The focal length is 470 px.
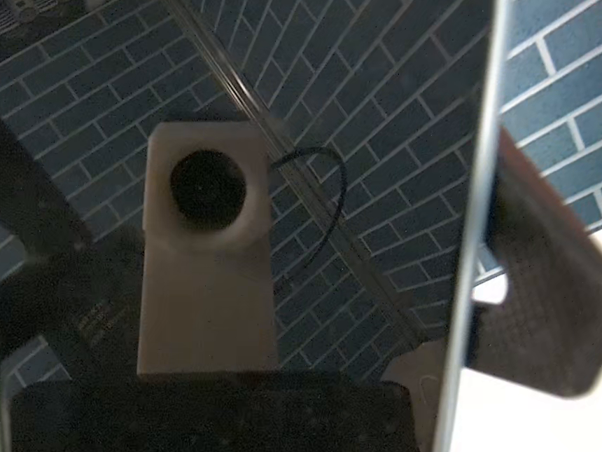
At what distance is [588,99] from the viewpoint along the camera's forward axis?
534mm

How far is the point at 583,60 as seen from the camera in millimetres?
520

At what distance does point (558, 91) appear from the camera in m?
0.532

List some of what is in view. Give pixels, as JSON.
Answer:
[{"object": "phone", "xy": [212, 343]}]

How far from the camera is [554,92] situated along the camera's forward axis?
53.2 centimetres
